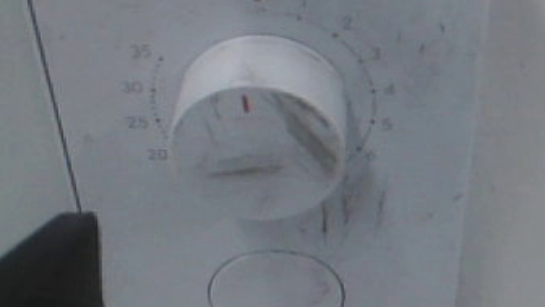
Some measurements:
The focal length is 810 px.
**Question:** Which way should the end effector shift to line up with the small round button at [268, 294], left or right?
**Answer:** Left

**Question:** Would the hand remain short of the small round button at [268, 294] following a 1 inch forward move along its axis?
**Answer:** Yep

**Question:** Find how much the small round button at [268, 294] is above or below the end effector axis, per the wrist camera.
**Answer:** Down 2.4 inches

